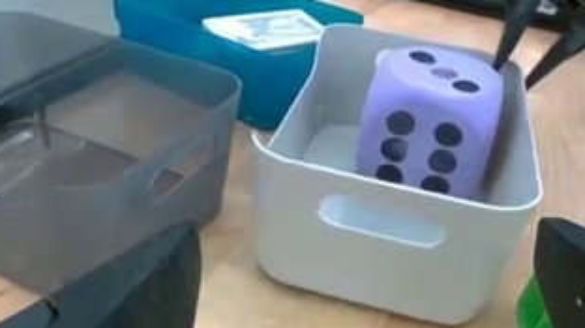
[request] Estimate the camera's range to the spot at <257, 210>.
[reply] 12.3 inches.
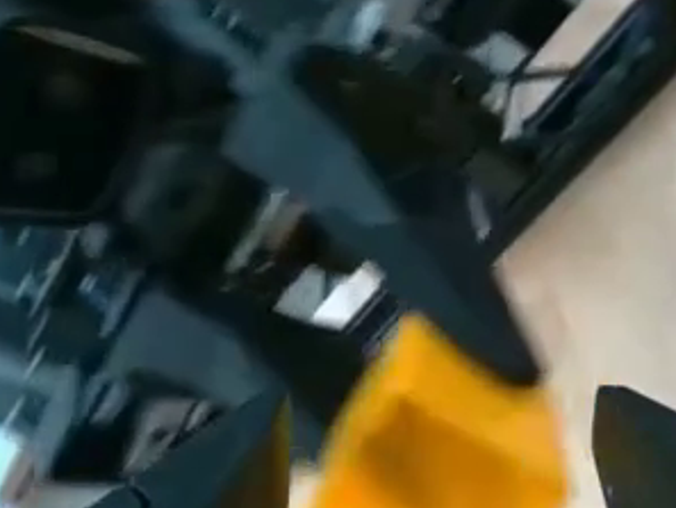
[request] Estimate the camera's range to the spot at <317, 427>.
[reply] 6.0 inches.
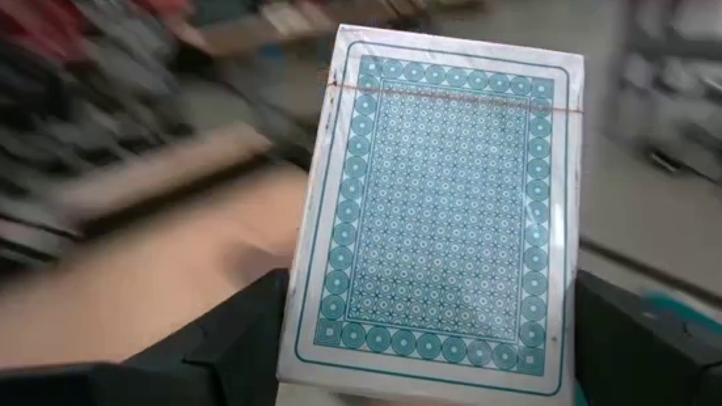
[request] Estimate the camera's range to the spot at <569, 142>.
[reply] 3.9 inches.
